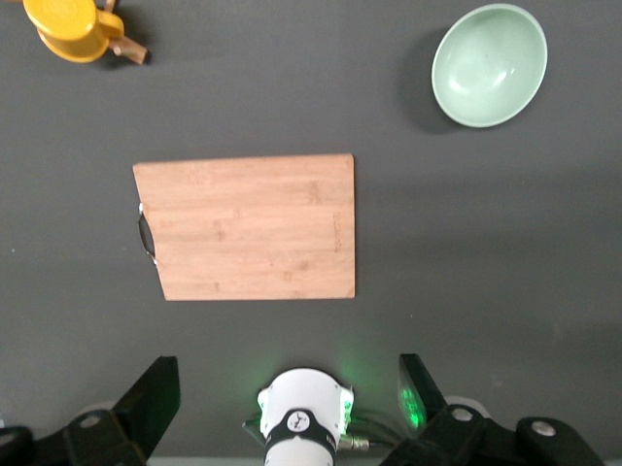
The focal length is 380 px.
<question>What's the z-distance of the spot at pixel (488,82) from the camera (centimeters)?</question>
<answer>Approximately 49.5 centimeters.</answer>
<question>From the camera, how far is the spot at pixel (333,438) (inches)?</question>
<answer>Estimated at 25.4 inches.</answer>
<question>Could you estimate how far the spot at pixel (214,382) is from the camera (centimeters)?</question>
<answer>It's about 73.7 centimeters away.</answer>
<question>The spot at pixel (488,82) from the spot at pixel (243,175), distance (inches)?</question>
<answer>They're about 14.2 inches apart.</answer>
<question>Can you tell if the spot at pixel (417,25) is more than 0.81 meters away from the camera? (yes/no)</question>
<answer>No</answer>
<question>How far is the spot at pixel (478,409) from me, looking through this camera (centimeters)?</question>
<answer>It's roughly 72.8 centimeters from the lens.</answer>
